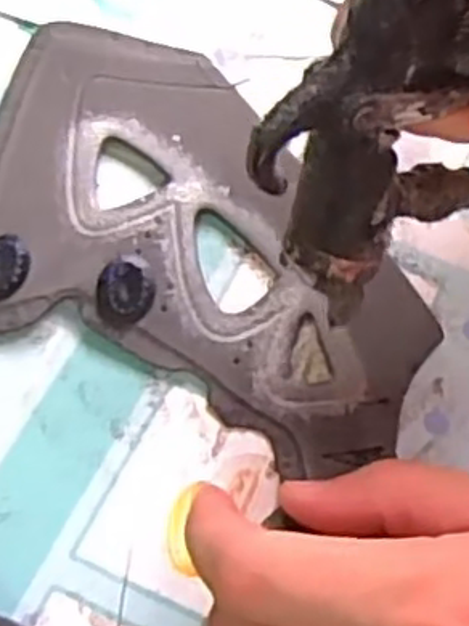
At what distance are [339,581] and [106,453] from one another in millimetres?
109

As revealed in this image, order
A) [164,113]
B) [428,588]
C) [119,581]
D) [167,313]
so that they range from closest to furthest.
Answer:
[428,588] < [119,581] < [167,313] < [164,113]

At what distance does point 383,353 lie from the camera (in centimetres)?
31.8

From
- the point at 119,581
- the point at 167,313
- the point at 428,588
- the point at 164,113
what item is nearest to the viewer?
the point at 428,588

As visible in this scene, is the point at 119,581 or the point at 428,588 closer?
the point at 428,588

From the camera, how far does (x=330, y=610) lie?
22.5 cm

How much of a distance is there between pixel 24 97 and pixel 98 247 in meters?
0.074

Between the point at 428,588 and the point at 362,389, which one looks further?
the point at 362,389

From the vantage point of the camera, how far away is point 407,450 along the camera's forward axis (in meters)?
0.304

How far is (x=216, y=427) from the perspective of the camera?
0.313 metres

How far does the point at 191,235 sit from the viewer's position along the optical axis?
1.108 ft

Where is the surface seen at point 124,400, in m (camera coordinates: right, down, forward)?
(-0.035, 0.028, 0.318)

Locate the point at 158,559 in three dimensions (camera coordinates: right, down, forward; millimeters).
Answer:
(-22, 74, 296)

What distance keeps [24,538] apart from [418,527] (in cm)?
12.1

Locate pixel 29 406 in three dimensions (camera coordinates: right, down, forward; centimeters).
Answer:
(-6.5, 3.0, 32.0)

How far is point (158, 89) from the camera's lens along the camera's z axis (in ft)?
1.207

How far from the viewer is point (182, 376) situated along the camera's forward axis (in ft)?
1.051

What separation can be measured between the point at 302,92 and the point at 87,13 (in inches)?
7.49

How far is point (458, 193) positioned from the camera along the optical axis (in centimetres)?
28.7

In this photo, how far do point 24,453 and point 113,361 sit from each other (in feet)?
0.130

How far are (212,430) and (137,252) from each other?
0.068m

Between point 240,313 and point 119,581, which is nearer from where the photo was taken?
point 119,581

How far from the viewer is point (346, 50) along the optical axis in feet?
0.751
